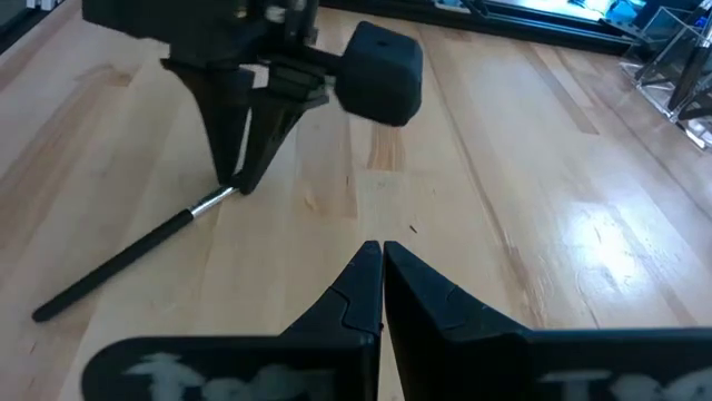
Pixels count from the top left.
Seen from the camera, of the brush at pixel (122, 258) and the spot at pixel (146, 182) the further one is the spot at pixel (146, 182).
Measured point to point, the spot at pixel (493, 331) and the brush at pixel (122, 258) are 19.2 cm apart.
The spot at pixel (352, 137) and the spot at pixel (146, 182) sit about 14.9 cm from each other.
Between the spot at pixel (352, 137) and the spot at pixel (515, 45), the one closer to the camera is the spot at pixel (352, 137).
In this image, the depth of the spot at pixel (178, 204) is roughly 21.9 cm.
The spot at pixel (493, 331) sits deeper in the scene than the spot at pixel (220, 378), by 2.4 cm.
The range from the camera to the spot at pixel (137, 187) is 22.1 cm.
